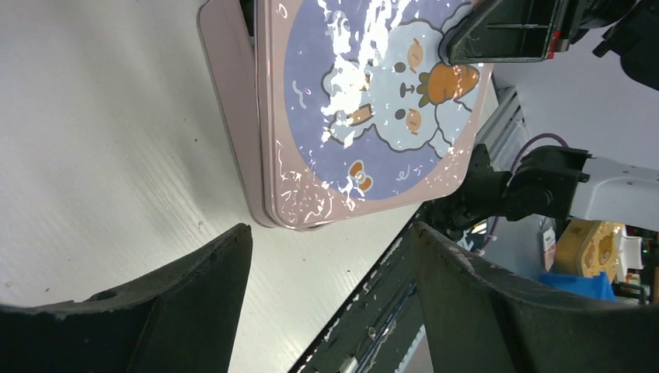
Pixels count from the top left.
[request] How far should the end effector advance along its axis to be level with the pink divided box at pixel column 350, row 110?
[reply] 9.5 cm
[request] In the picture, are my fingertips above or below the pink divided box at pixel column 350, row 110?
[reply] below
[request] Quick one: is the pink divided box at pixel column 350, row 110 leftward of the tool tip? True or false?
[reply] false
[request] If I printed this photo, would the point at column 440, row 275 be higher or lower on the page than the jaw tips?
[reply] lower
